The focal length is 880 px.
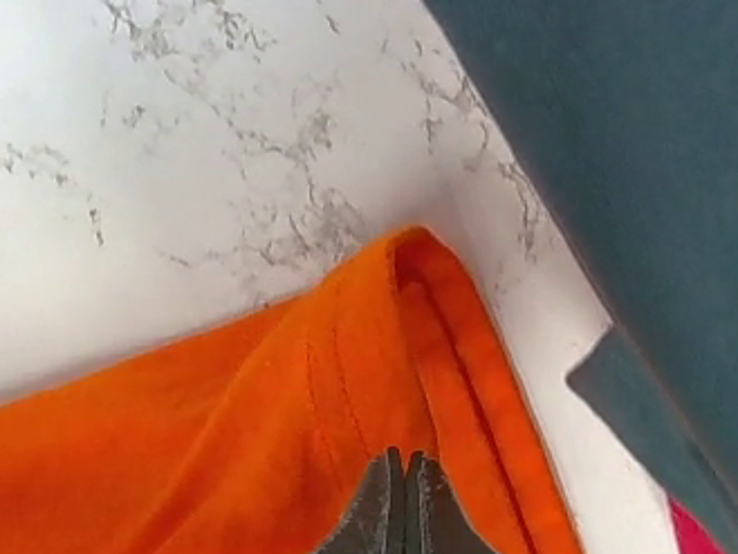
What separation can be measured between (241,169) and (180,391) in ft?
0.195

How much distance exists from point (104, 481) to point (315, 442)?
67 millimetres

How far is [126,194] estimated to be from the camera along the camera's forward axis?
23.2 centimetres

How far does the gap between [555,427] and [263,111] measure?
0.107m

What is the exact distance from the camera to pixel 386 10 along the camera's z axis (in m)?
0.212

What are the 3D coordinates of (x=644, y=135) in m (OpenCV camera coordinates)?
(0.035, -0.018, 0.110)

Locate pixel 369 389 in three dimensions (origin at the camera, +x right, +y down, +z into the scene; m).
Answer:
(0.000, 0.025, 0.194)

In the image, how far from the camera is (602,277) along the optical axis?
0.372 ft

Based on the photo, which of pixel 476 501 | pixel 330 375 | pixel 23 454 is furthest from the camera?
pixel 23 454

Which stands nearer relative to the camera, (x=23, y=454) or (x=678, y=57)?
(x=678, y=57)

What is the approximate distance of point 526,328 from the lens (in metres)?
0.217

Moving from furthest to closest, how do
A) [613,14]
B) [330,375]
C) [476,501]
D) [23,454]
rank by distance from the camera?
1. [23,454]
2. [476,501]
3. [330,375]
4. [613,14]

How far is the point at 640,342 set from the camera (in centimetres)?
11.5

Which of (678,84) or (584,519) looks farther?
(584,519)

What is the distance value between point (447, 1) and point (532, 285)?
118 millimetres

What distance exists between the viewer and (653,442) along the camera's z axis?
0.157m

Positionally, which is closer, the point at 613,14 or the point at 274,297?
the point at 613,14

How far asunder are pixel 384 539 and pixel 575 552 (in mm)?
134

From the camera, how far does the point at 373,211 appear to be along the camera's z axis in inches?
8.66

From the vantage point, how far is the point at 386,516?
11.2 cm

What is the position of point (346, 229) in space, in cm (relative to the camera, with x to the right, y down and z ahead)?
(-0.5, -1.1, 22.2)

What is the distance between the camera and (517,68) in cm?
10.9
